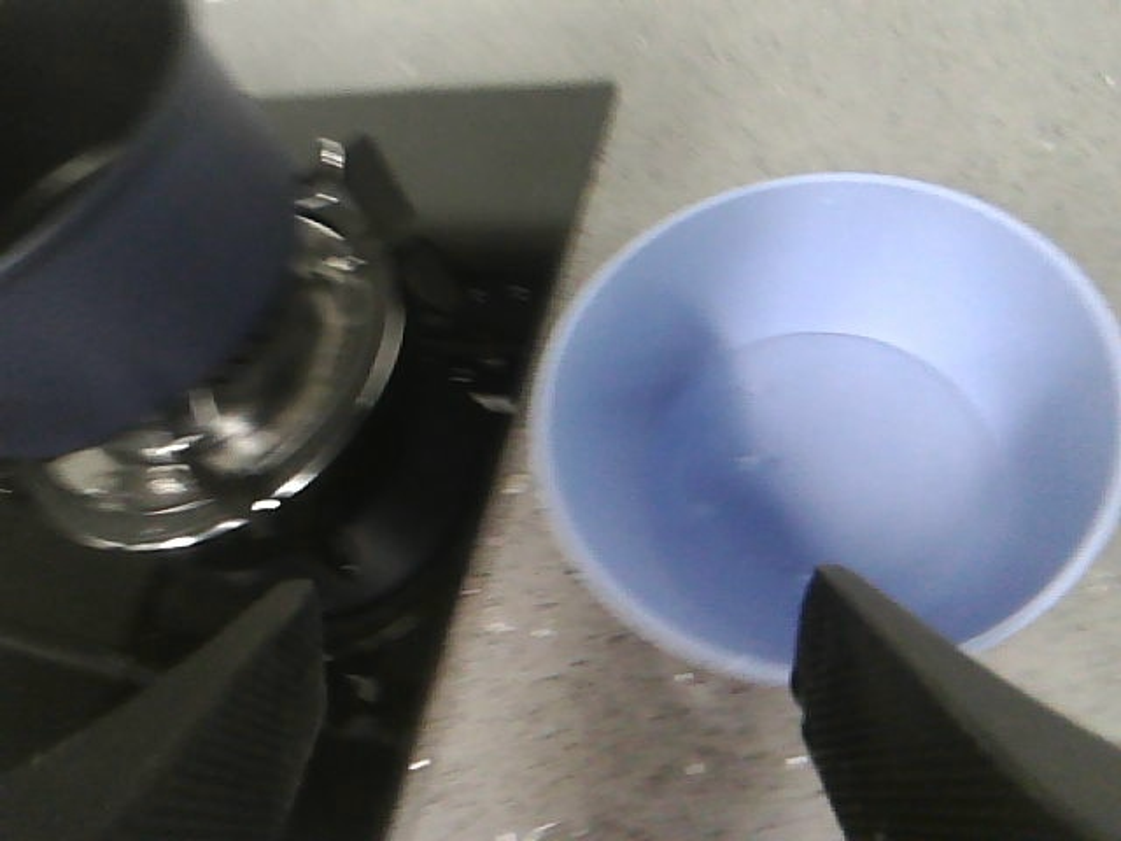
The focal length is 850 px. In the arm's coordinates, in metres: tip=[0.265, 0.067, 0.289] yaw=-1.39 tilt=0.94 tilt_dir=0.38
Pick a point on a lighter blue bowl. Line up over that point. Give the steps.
Lighter blue bowl: pixel (846, 368)
Going straight down, the gripper lands at: (723, 792)
Error right in the picture ≈ 0.059 m
Error up in the picture ≈ 0.120 m
Picture right, in the arm's axes = (cos(yaw), sin(yaw)) = (cos(-1.39), sin(-1.39)) = (0.180, -0.984)
Picture up, in the arm's axes = (-sin(yaw), cos(yaw)) = (0.984, 0.180)
Move = error right × picture right + error up × picture up = 0.059 × (0.180, -0.984) + 0.120 × (0.984, 0.180) = (0.129, -0.036) m
New position = tip + move = (0.265, 0.067) + (0.129, -0.036) = (0.394, 0.031) m
Distance to move = √(0.129² + (-0.036)²) = 0.134 m
Lined up before moving (within 0.02 m)? 0.134 ≥ 0.02, so no
